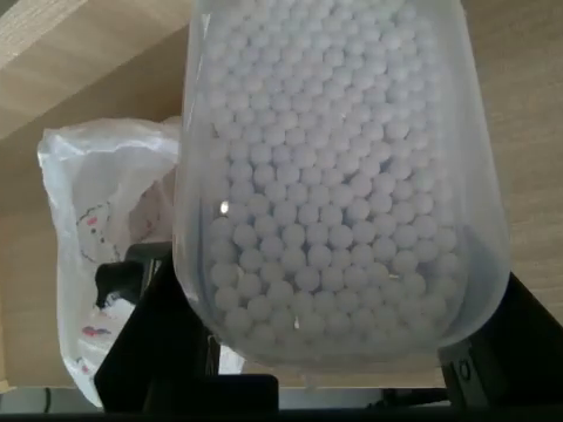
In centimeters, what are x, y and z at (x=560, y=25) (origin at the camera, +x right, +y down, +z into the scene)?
(23.6, -15.8, 32.1)

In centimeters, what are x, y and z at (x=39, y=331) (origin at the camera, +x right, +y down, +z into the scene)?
(-43.7, 21.7, 69.3)

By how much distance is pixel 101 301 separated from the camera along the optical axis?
38.7 centimetres

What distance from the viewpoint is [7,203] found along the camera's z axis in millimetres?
768

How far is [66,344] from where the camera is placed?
1.310 ft

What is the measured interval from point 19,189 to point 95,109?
10.08 inches

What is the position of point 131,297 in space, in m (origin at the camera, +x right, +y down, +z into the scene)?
(-0.154, 0.088, 0.396)

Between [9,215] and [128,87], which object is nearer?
[128,87]

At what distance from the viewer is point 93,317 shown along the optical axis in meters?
0.414

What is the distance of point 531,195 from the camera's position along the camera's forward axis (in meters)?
0.325

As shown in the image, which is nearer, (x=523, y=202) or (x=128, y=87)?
(x=523, y=202)

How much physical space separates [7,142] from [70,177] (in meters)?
0.492

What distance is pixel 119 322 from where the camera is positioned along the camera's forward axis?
0.414 meters

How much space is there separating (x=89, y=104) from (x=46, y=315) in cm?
38.1

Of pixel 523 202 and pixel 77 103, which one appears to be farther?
pixel 77 103

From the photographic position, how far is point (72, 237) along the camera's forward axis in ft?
1.402

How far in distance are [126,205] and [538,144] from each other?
440 millimetres

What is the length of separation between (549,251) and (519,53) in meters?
0.175

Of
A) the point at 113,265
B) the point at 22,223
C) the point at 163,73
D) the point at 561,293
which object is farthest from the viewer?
the point at 22,223

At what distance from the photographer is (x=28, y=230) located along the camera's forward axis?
0.726m

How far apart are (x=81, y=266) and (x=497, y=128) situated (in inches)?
17.63

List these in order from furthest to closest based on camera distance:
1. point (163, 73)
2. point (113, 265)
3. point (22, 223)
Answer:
point (22, 223)
point (163, 73)
point (113, 265)

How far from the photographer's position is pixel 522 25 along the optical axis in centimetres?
33.4
